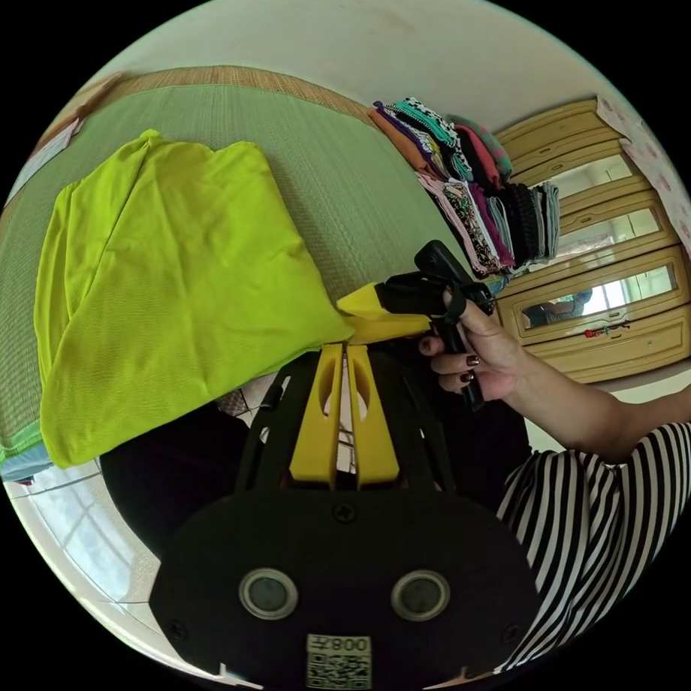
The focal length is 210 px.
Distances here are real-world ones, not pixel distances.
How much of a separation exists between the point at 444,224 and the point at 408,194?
0.352 meters

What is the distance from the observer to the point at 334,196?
65.0cm

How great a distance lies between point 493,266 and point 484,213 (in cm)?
39.2

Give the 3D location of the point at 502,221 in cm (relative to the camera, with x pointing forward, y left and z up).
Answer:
(145.4, -147.1, 117.0)

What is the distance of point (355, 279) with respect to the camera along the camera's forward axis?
2.041 ft

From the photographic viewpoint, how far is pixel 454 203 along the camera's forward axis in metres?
1.175

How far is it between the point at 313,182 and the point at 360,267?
35.8cm

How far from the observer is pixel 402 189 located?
0.954 metres

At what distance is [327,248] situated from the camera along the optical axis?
58.7cm

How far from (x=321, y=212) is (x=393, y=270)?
324mm

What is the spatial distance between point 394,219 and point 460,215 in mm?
783

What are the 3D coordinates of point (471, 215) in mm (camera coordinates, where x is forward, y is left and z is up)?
(1153, -868, 902)

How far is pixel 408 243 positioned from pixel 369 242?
0.248m

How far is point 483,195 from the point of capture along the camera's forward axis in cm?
113.7

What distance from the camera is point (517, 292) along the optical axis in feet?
6.244

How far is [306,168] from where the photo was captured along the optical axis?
1.988ft

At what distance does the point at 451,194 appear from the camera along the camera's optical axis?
3.817ft

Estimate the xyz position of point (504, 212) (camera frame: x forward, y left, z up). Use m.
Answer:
(1.431, -1.502, 1.270)
